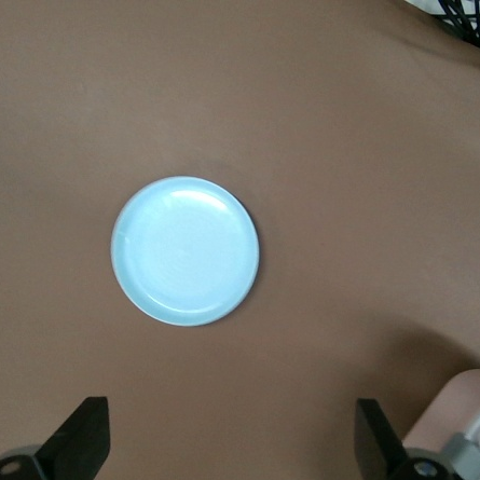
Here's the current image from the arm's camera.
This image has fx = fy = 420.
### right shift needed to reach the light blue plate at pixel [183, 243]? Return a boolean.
False

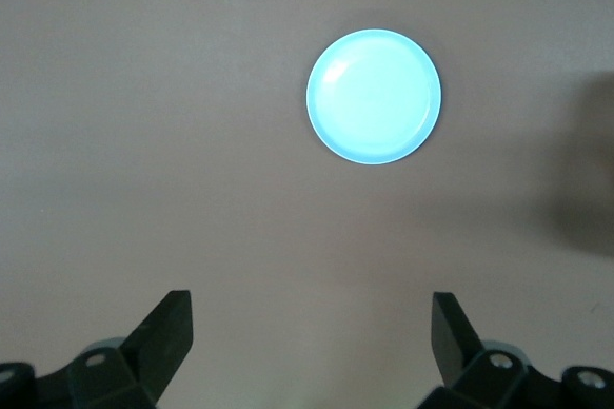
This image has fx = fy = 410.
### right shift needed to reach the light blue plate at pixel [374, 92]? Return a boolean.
True

